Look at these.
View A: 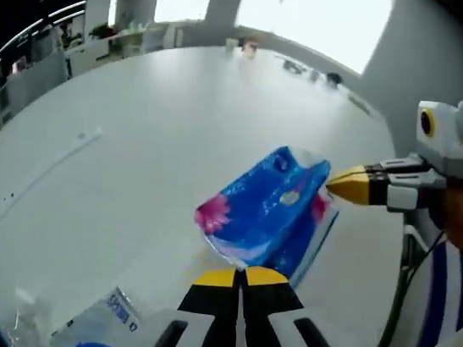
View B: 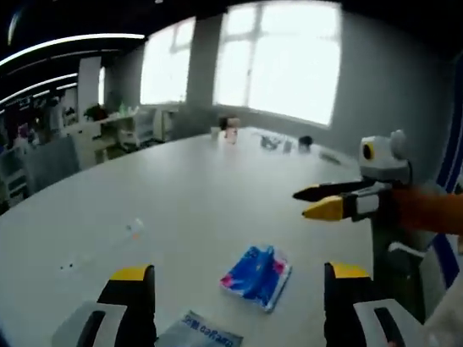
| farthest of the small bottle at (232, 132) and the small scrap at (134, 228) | the small bottle |
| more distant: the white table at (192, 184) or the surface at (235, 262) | the white table at (192, 184) |
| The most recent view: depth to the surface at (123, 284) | 67 mm |
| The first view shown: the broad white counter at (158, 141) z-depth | 271 mm |
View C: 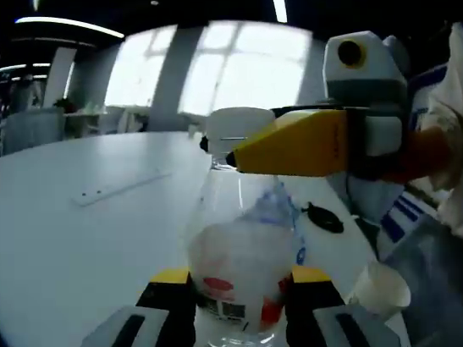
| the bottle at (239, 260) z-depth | 68 mm |
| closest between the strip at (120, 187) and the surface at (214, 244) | the surface at (214, 244) |
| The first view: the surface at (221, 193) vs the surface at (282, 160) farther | the surface at (282, 160) |
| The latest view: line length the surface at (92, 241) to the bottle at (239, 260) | 222 mm |
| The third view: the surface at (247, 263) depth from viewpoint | 68 mm |
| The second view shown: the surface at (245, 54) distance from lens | 2122 mm |
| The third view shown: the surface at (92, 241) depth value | 172 mm |
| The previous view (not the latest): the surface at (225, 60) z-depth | 2314 mm |
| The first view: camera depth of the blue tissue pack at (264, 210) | 152 mm |
